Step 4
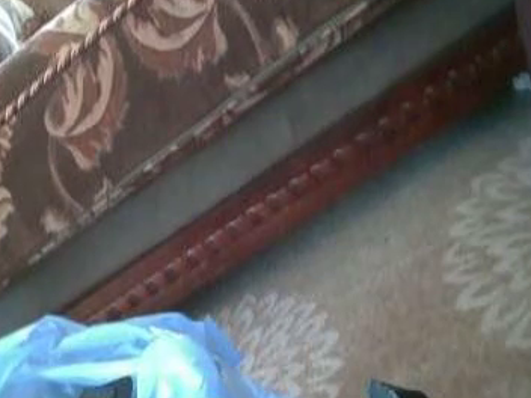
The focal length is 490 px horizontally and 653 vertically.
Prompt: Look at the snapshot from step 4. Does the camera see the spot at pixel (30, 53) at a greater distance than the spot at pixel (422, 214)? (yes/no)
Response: no

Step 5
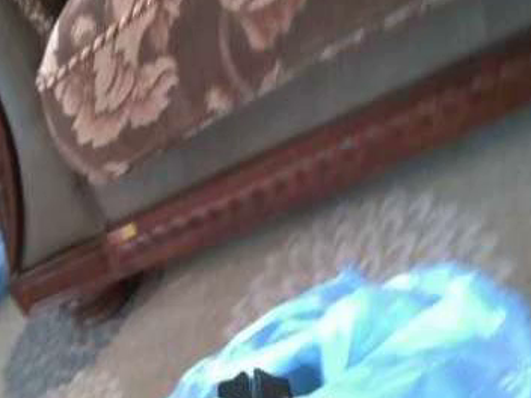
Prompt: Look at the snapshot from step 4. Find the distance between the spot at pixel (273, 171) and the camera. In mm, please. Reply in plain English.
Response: It's 823 millimetres away.

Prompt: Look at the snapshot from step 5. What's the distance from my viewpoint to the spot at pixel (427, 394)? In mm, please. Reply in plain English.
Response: Roughly 290 millimetres.

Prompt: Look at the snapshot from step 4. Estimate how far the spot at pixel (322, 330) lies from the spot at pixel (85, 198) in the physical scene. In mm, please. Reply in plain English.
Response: About 382 millimetres, straight-line.

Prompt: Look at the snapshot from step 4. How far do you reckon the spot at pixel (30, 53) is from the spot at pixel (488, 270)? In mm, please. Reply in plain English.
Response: That's roughly 678 millimetres.

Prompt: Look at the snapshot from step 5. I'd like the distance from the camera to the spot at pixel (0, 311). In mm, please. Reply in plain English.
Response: That's 1282 millimetres.

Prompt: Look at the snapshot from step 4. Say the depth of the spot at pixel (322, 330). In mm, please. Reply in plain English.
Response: Its depth is about 739 millimetres.

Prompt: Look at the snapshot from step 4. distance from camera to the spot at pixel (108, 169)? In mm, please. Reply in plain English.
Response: 696 millimetres, roughly.

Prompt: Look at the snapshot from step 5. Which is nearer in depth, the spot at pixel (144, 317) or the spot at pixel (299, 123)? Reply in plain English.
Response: The nearer one is the spot at pixel (299, 123).

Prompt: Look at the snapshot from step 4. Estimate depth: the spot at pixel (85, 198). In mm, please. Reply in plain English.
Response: Estimated at 703 millimetres.

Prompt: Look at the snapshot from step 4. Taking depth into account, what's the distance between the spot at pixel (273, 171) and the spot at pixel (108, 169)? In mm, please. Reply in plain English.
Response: 270 millimetres

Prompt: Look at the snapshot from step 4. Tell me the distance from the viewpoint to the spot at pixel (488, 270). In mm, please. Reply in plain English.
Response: 667 millimetres, roughly.

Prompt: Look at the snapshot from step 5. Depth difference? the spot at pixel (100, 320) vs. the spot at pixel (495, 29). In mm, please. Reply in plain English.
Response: Looks like 298 millimetres.

